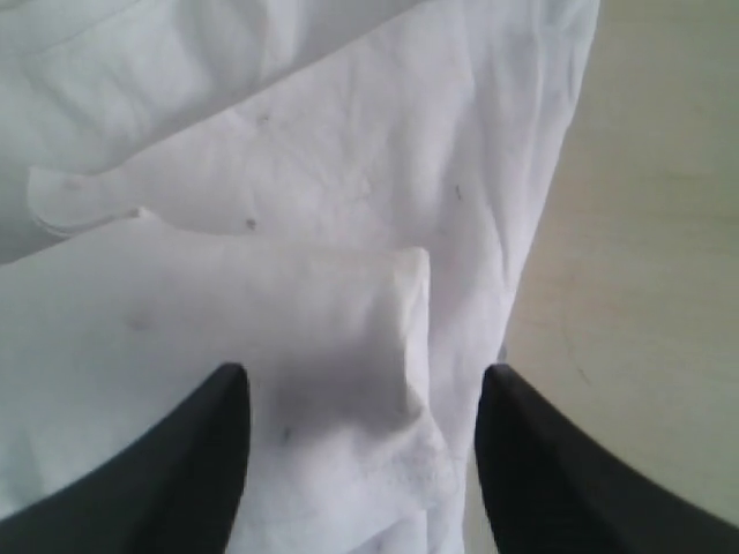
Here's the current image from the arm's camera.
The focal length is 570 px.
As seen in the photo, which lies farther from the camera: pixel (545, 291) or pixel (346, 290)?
pixel (545, 291)
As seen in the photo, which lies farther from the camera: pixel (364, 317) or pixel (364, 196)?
pixel (364, 196)
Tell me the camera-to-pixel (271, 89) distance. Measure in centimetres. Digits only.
18.9
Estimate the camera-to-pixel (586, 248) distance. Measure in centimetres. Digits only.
17.0
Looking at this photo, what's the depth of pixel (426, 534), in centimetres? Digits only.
16.6
